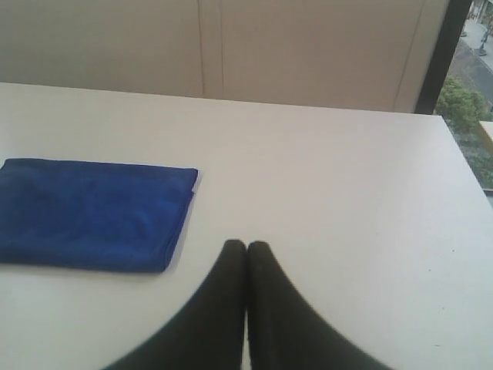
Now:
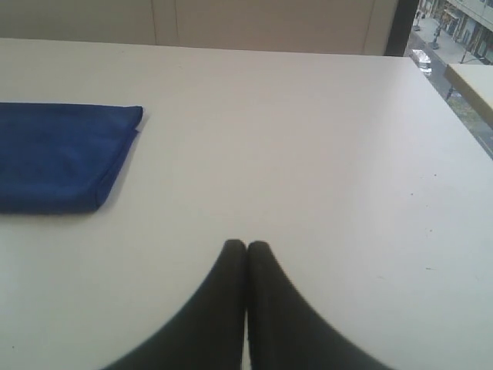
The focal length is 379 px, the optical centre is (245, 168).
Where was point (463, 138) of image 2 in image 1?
[484, 211]
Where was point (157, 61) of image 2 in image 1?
[208, 116]
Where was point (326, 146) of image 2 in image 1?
[357, 214]
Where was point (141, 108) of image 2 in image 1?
[196, 170]
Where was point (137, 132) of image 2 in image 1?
[193, 193]
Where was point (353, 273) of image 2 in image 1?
[374, 346]
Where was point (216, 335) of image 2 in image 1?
on the gripper
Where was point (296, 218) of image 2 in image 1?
[327, 288]
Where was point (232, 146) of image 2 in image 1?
[273, 211]
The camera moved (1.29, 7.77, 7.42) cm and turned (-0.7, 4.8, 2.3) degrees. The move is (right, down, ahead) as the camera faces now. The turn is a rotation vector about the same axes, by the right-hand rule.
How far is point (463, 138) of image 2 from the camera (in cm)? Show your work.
Same point in image 1: (484, 211)
Lens distortion: small
With the camera's turn undone = (484, 211) rotated by (0.7, -4.8, -2.3) degrees = (443, 196)
Disparity in y = 196 - 138 = 58 px
Pixels from centre = 196 - 168 = 28 px
Depth = (focal length * move down - pixels from centre * move ahead) / disparity = (379 * 7.77 - 28 * 7.42) / 58 = (2944.83 - 207.76) / 58 = 2737.07 / 58 = 47.2 cm
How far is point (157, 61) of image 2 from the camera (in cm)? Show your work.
Same point in image 1: (208, 116)
Lens distortion: small
With the camera's turn undone = (208, 116) rotated by (0.7, -4.8, -2.3) degrees = (173, 113)
Disparity in y = 113 - 61 = 52 px
Pixels from centre = 113 - 168 = -55 px
Depth = (focal length * move down - pixels from centre * move ahead) / disparity = (379 * 7.77 - (-55) * 7.42) / 52 = (2944.83 - (-408.1)) / 52 = 3352.93 / 52 = 64.5 cm
